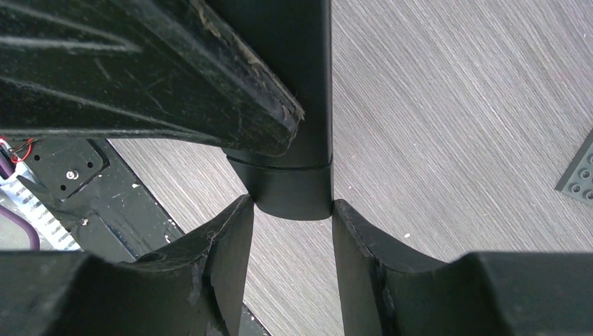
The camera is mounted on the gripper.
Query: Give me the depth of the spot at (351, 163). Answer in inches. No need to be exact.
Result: 12 inches
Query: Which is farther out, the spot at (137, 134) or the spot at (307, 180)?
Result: The spot at (307, 180)
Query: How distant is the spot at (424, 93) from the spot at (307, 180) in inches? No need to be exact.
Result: 9 inches
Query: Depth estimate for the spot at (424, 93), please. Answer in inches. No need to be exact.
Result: 12 inches
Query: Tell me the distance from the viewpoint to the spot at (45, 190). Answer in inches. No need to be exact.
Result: 13 inches
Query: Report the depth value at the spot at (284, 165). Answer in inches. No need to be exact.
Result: 4 inches
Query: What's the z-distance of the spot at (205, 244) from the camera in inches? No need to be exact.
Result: 3 inches
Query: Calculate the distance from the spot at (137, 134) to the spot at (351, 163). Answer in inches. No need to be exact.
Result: 10 inches
